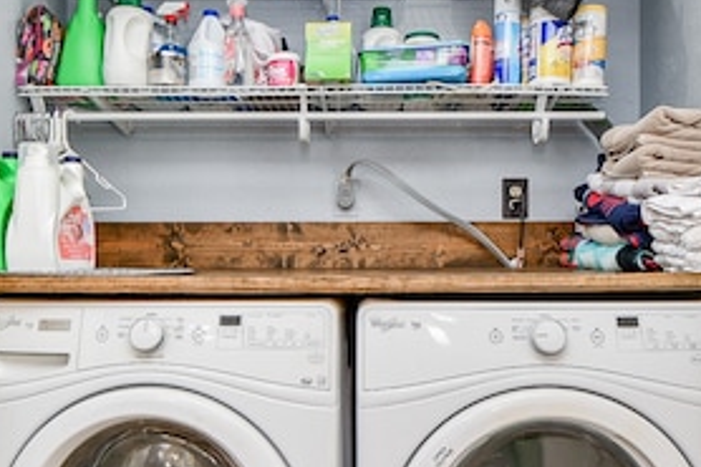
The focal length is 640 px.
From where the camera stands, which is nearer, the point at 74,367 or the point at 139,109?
the point at 74,367

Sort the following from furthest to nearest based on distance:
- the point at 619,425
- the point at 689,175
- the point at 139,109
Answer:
the point at 139,109, the point at 689,175, the point at 619,425

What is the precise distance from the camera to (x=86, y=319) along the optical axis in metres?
1.14

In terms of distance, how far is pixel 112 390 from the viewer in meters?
1.11

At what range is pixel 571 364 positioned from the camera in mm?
1106

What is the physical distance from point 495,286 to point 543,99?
0.73 metres

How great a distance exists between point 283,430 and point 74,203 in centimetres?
67

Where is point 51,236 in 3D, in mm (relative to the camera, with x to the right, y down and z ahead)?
(-596, 9, 1279)

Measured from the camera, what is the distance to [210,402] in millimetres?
1098

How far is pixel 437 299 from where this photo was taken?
1.32 metres

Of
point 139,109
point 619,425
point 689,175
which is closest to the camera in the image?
point 619,425

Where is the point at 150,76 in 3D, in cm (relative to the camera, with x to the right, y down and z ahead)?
(-53, -41, 173)

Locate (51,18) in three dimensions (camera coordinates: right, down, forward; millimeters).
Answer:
(-803, -570, 1751)

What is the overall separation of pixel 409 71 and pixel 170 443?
106 cm

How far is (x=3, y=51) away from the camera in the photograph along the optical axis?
5.37 feet

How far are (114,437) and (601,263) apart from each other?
1094 millimetres

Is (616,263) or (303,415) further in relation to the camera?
(616,263)

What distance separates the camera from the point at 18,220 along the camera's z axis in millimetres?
1278

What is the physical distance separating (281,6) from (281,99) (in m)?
0.38

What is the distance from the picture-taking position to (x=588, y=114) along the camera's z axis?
69.0 inches

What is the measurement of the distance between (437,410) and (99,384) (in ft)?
1.94

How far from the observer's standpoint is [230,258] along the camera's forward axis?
194 cm
